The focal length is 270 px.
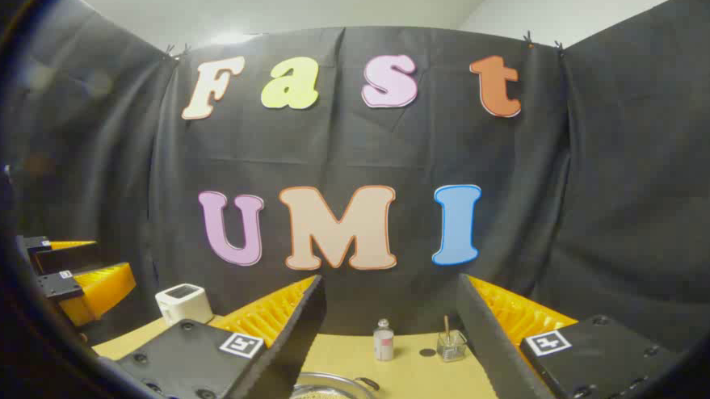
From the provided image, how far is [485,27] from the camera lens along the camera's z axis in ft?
4.540

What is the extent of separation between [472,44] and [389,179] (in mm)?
728

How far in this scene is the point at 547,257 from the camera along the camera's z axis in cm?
79.4

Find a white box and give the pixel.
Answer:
[184, 303]

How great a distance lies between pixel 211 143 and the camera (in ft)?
2.657

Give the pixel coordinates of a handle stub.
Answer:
[369, 383]

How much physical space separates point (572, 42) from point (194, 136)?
5.534 feet

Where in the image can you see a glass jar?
[451,345]

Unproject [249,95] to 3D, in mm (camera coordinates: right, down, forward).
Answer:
(-395, -406, 815)

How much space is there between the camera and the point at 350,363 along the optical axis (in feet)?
2.270

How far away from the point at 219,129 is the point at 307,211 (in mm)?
459

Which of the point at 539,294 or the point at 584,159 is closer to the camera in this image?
the point at 584,159

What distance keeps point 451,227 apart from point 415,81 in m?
0.600

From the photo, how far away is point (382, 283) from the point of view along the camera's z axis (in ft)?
2.800

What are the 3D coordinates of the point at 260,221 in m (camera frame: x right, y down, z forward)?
(-0.331, 0.093, 0.863)

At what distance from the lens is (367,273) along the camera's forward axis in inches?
33.63

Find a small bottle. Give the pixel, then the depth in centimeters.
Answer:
(383, 341), 68.5 centimeters

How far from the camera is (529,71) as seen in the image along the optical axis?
75.9 cm

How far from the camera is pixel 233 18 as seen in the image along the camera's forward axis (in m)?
1.589
